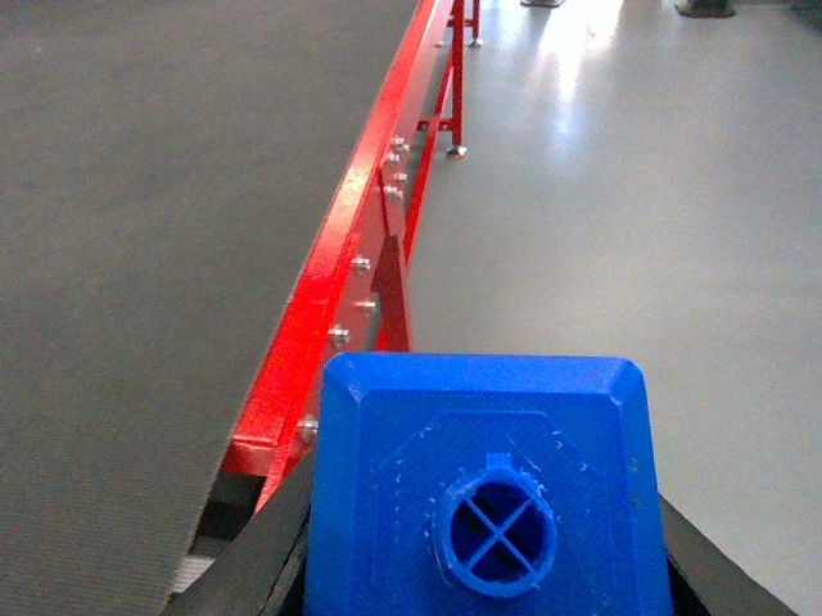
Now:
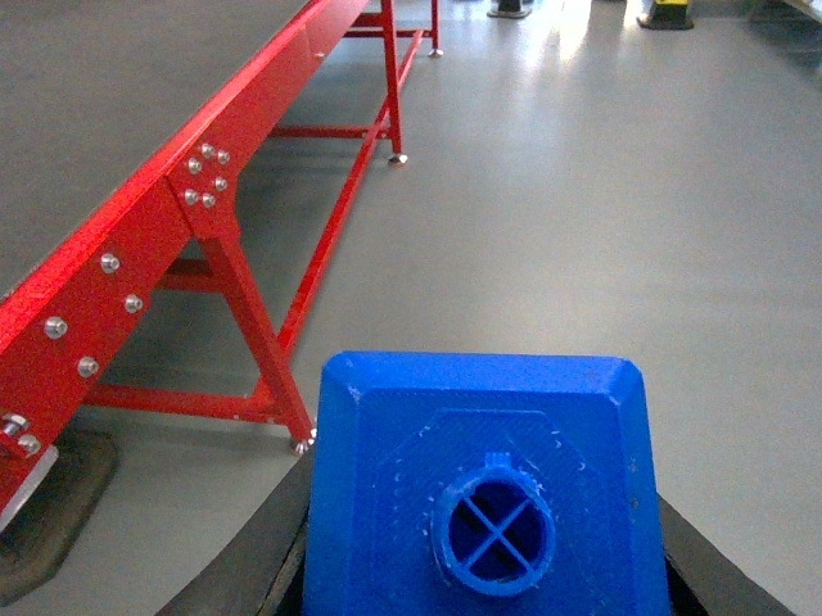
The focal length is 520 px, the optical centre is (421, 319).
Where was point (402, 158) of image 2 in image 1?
[461, 150]
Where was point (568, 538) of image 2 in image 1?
on the gripper
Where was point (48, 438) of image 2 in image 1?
hidden
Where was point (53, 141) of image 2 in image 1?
[250, 136]
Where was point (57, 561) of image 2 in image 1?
hidden
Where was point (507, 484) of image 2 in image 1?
on the gripper
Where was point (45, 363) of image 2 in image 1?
hidden
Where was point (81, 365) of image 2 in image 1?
hidden
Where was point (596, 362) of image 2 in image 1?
on the gripper
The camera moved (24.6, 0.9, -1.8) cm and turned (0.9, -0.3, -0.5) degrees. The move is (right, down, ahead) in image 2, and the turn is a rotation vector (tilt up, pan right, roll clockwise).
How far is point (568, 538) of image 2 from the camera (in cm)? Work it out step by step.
Match in image 1: it moves with the camera, so can't triangulate
Depth ~ 6.4 cm
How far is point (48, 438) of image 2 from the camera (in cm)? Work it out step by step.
Match in image 1: hidden, so can't triangulate
Depth ~ 43.7 cm
